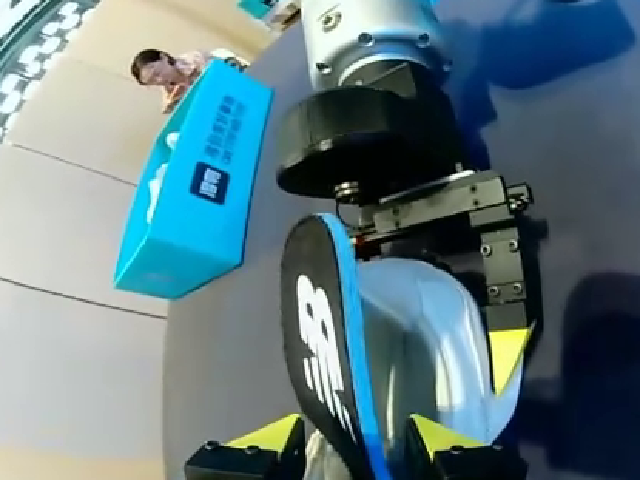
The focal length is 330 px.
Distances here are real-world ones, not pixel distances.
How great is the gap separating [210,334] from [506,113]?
463 mm

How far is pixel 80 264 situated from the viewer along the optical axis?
1468mm

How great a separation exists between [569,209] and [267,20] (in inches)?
71.52

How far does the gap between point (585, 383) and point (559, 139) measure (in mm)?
168

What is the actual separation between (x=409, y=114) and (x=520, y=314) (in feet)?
0.336

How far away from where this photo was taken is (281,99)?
1.806 ft

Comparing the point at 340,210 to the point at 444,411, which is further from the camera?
the point at 340,210

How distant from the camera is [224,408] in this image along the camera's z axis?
37.9cm

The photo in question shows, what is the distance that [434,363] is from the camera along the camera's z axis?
0.121 metres

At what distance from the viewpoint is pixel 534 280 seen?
171 mm

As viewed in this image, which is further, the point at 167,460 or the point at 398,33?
the point at 167,460

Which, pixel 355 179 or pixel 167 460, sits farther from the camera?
pixel 167 460

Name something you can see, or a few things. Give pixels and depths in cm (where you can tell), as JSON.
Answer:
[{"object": "shoe", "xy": [444, 340], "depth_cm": 12.4}, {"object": "black insole", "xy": [326, 355]}]

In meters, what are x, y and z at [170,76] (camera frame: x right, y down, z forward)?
(-0.806, -0.894, 1.456)

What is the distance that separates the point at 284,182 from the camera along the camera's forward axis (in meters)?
0.145

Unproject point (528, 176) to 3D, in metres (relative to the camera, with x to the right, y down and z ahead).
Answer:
(0.144, -0.051, 0.195)

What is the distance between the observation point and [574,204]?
0.164m

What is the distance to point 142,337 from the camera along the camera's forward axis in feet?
5.238
